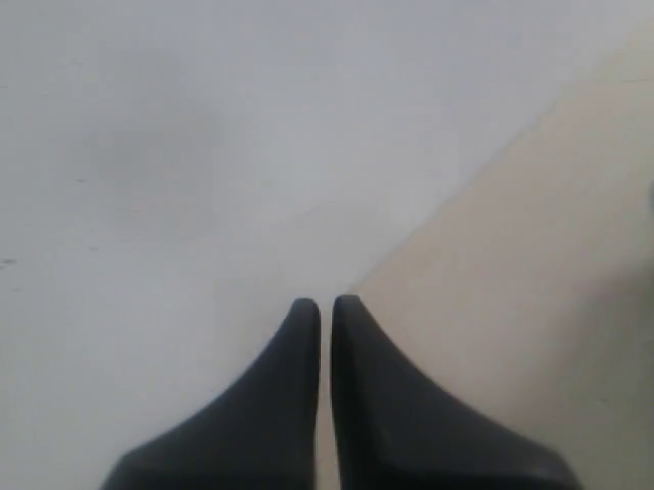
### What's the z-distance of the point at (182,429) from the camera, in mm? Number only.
63

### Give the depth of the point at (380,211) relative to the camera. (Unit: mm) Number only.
726

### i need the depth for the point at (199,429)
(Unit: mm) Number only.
64

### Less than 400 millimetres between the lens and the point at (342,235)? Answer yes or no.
no

